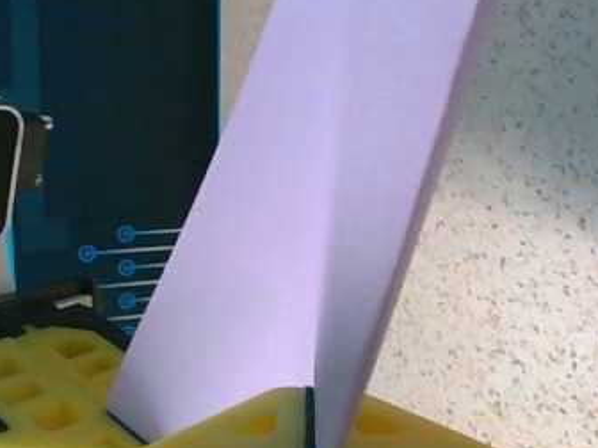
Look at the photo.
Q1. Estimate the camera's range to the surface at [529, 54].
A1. 24.5 centimetres

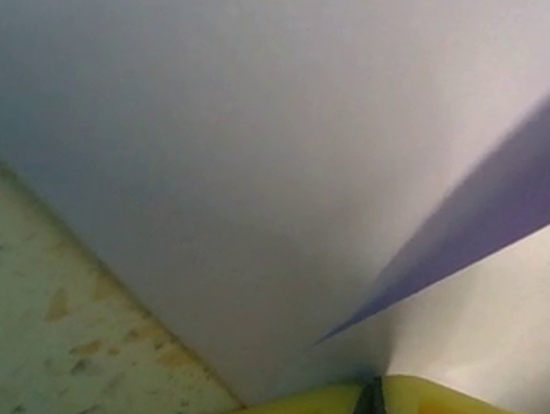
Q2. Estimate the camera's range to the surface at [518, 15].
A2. 8.1 centimetres

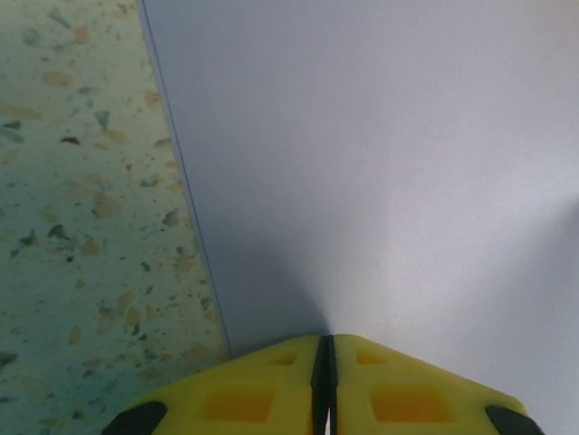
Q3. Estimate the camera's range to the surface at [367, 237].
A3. 9.0 centimetres

